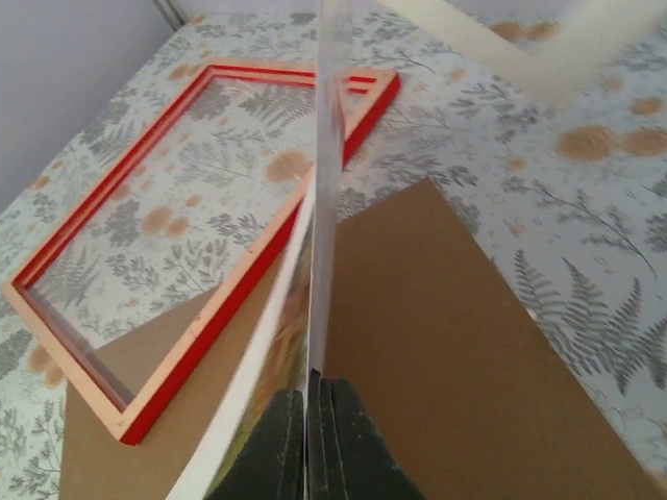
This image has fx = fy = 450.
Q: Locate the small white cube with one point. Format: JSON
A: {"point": null}
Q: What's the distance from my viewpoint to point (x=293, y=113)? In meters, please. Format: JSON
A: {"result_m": 0.539}
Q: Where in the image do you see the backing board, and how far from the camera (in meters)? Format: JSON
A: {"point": [436, 333], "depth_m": 0.323}
